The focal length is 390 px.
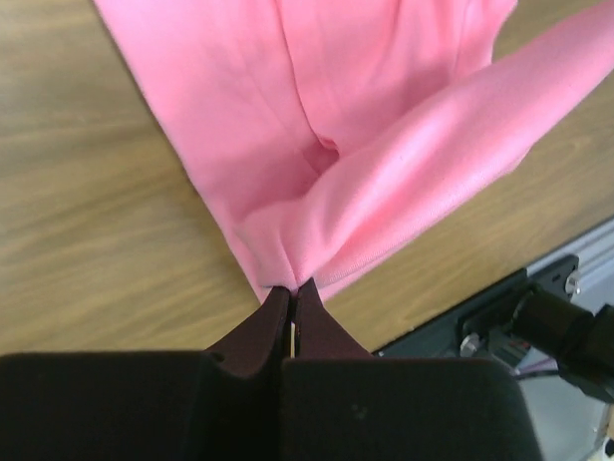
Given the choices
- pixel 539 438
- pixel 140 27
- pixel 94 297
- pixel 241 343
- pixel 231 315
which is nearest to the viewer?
pixel 241 343

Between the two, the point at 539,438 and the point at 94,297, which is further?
the point at 539,438

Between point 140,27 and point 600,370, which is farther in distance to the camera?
point 600,370

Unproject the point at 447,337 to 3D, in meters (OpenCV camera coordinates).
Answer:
(0.143, 0.110, 0.395)

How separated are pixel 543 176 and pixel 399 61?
0.749ft

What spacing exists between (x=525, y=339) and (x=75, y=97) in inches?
17.74

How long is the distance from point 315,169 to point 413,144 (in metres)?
0.08

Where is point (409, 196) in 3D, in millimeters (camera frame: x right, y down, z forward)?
(45, -15, 171)

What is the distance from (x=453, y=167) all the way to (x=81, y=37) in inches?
6.92

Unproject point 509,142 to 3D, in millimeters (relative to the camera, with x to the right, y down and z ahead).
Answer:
(91, -40, 173)

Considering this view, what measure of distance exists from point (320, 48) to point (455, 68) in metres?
0.11

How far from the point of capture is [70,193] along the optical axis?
19.2cm

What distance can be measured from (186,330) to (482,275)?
29.1cm

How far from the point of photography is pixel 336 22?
224 millimetres

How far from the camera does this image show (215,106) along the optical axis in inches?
8.19

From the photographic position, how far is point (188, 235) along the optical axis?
0.749 feet

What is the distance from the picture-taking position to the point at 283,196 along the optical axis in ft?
0.79

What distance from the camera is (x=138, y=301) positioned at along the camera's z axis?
8.90 inches

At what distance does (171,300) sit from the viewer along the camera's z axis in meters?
0.24

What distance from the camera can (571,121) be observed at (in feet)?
1.24

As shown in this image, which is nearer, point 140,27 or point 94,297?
point 140,27

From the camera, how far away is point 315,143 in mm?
242

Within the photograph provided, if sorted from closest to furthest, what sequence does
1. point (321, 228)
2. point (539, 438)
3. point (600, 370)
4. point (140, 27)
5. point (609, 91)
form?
point (321, 228), point (140, 27), point (600, 370), point (609, 91), point (539, 438)
